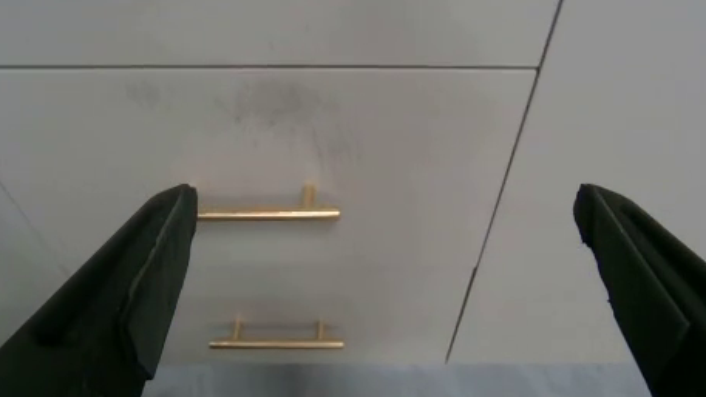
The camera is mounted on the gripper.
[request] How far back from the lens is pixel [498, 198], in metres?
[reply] That's 0.471 metres.
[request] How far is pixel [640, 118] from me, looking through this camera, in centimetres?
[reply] Roughly 39.7 centimetres.
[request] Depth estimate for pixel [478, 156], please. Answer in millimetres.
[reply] Somewhere near 432 millimetres.
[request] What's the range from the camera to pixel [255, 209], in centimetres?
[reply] It's roughly 47.3 centimetres from the lens.
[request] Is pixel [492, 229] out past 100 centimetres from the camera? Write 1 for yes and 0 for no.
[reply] 0
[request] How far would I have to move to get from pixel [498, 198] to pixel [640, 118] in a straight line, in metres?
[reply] The distance is about 0.133 metres.
